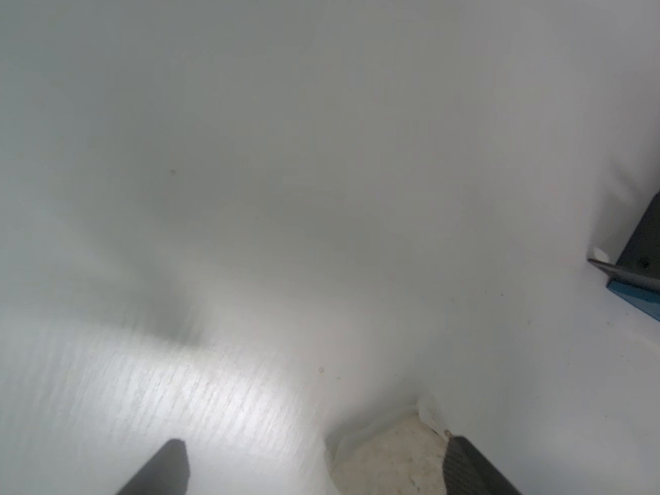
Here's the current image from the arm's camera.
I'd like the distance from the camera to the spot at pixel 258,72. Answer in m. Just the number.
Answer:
0.106
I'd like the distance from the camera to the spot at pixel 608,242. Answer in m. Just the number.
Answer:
0.164
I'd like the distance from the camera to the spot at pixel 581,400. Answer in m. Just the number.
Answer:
0.183
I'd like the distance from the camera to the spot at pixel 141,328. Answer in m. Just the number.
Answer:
0.111
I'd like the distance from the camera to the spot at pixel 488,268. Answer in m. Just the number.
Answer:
0.147
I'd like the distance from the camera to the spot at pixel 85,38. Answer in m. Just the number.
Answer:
0.091
